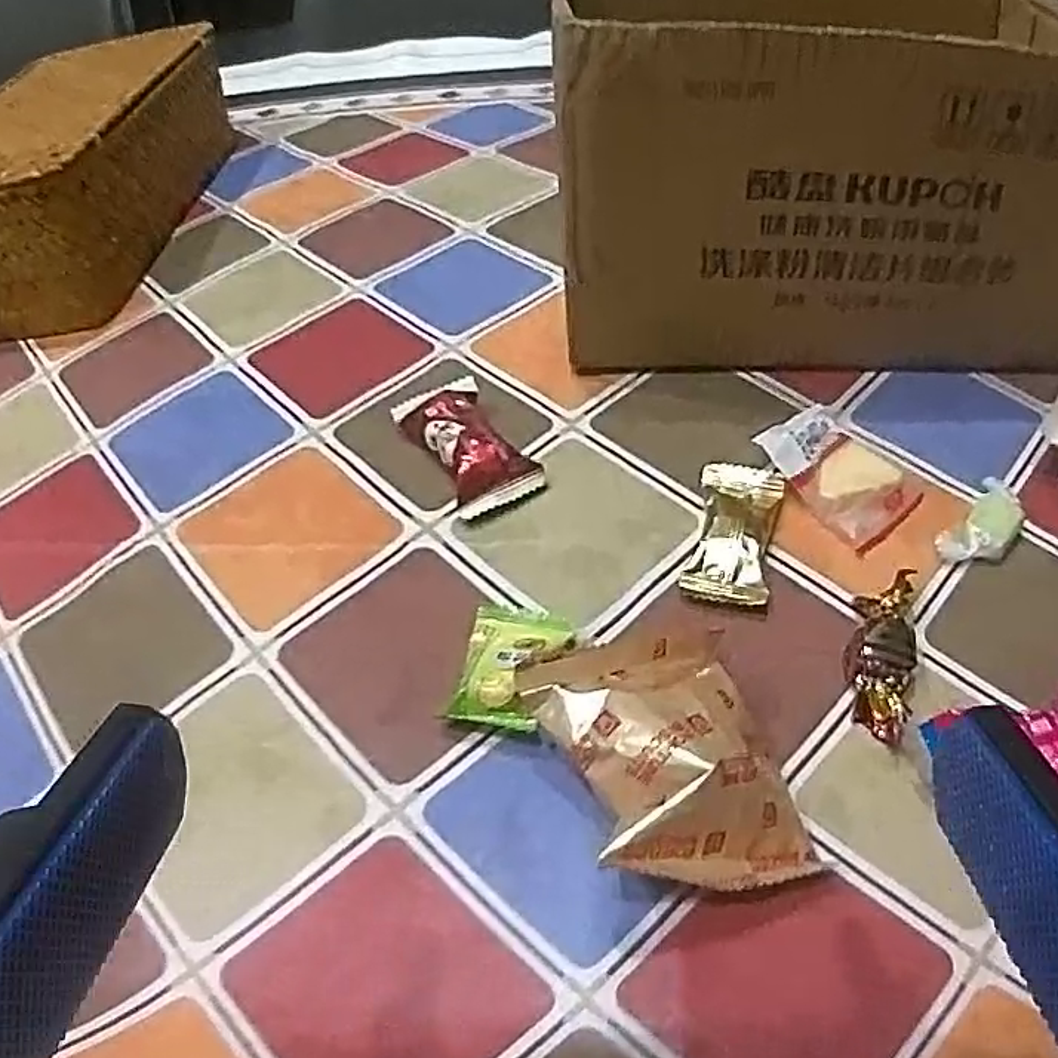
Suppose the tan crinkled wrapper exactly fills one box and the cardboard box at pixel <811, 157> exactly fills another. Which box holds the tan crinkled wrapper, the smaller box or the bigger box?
the smaller box
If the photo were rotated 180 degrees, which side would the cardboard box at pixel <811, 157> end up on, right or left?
left
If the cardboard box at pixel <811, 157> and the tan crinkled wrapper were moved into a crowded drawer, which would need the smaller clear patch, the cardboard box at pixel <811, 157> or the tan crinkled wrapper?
the tan crinkled wrapper
